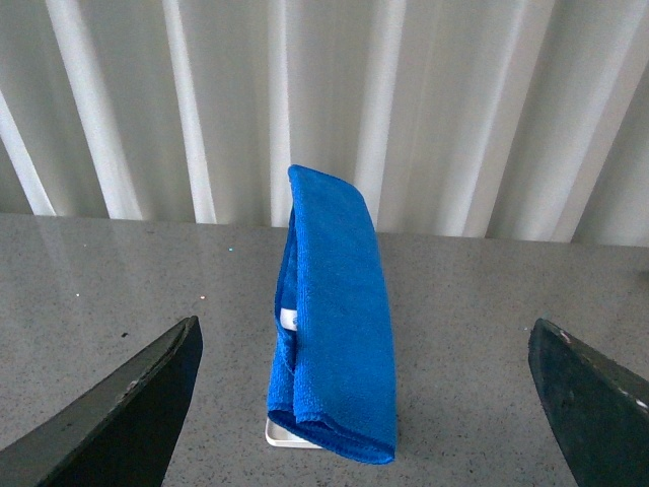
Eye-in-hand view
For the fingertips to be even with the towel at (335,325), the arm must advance 16.4 centimetres.
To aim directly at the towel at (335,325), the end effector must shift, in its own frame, down.
